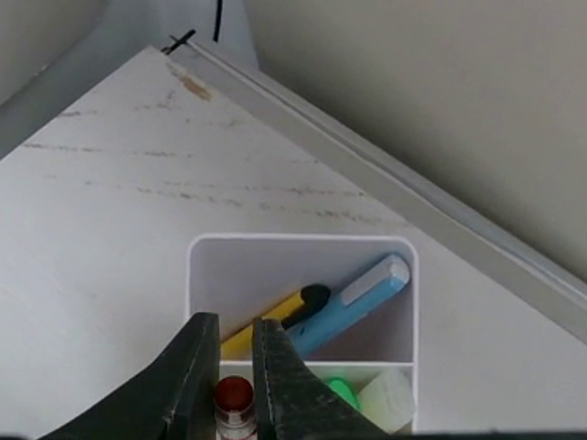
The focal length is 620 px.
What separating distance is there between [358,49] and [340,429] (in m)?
0.410

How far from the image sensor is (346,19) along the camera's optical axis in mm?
447

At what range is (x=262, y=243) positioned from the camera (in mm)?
259

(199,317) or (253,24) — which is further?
(253,24)

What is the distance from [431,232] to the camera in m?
0.433

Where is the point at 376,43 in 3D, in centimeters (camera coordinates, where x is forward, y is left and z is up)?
(43.9, -5.7, 12.2)

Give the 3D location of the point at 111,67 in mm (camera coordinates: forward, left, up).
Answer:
(613, 181, 151)

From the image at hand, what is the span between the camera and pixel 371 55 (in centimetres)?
45.1

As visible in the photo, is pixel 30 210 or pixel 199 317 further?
pixel 30 210

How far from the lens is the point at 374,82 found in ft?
1.534

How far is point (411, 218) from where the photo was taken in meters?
0.438

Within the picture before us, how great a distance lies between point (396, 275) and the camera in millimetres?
259

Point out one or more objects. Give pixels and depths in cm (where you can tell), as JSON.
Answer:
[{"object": "metal rail", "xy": [461, 229], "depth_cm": 43.9}, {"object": "yellow-black cutter", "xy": [280, 314]}, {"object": "green marker", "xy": [341, 390]}, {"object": "red cap", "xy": [234, 395]}, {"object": "blue cutter", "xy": [358, 300], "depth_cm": 27.2}, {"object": "white divided tray", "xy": [302, 254], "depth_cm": 26.9}]

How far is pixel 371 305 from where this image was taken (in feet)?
0.876

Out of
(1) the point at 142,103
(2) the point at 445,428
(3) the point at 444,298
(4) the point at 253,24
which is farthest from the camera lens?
(4) the point at 253,24

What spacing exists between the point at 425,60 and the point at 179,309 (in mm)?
225

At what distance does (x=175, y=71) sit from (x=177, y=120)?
48 mm
